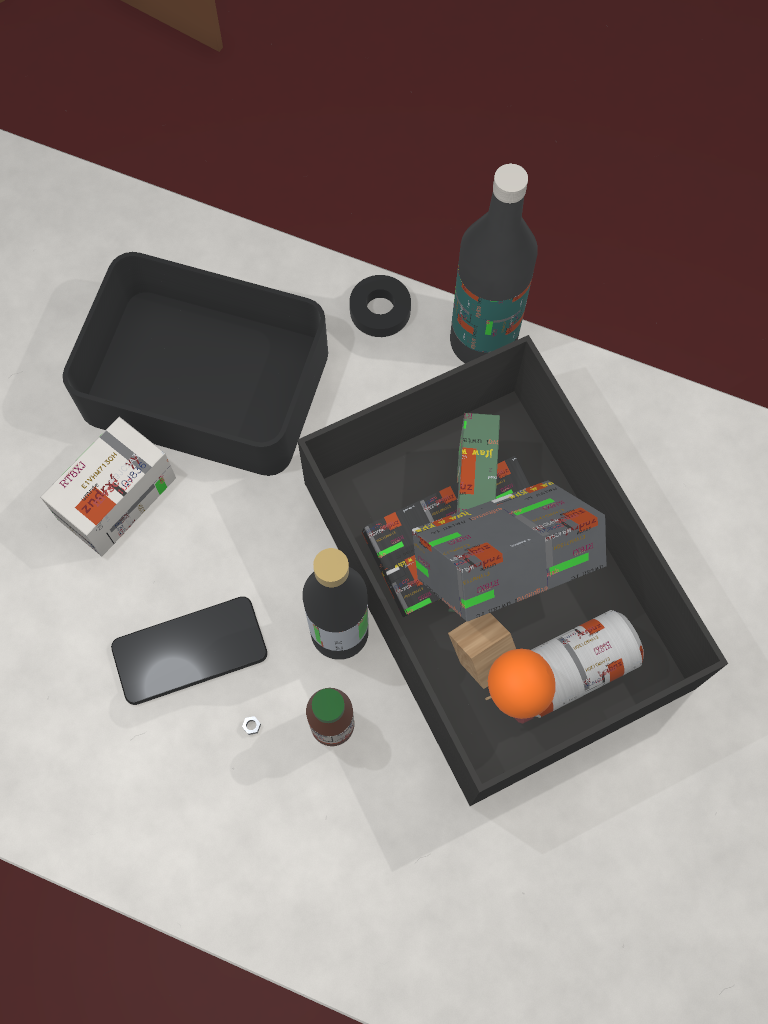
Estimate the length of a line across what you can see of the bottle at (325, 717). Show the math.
Actual size ≈ 4.3 cm
Opposite edges: (307, 717), (353, 717)
Apparent size = 353 − 307 = 46 px
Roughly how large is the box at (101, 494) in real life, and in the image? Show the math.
Actual size ≈ 12.0 cm
Opposite edges: (69, 529), (150, 442)
Apparent size = √((150 − 69)² + (529 − 442)²) = 119 px
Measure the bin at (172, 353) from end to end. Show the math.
Actual size ≈ 25.3 cm
Opposite edges: (82, 328), (313, 394)
Apparent size = √((313 − 82)² + (394 − 328)²) = 240 px
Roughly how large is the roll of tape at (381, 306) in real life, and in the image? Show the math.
Actual size ≈ 6.7 cm
Opposite edges: (350, 306), (410, 306)
Apparent size = 410 − 350 = 60 px
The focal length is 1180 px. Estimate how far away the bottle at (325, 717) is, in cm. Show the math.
Distance = focal length × actual size ÷ apparent size = 1180 × 4.3 ÷ 46 = 110.3 cm
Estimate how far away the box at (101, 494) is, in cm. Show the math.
Distance = focal length × actual size ÷ apparent size = 1180 × 12.0 ÷ 119 = 119.0 cm
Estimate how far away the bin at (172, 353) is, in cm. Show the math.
Distance = focal length × actual size ÷ apparent size = 1180 × 25.3 ÷ 240 = 124.4 cm
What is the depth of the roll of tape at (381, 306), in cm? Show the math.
Distance = focal length × actual size ÷ apparent size = 1180 × 6.7 ÷ 60 = 131.8 cm
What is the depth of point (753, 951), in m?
1.117
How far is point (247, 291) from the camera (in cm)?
127.9
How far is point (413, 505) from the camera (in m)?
1.205
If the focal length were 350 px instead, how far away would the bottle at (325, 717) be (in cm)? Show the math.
Distance = focal length × actual size ÷ apparent size = 350 × 4.3 ÷ 46 = 32.7 cm
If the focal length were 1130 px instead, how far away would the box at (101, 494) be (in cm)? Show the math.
Distance = focal length × actual size ÷ apparent size = 1130 × 12.0 ÷ 119 = 113.9 cm
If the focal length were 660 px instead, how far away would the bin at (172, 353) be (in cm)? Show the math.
Distance = focal length × actual size ÷ apparent size = 660 × 25.3 ÷ 240 = 69.6 cm
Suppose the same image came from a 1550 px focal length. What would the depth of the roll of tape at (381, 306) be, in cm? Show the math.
Distance = focal length × actual size ÷ apparent size = 1550 × 6.7 ÷ 60 = 173.1 cm
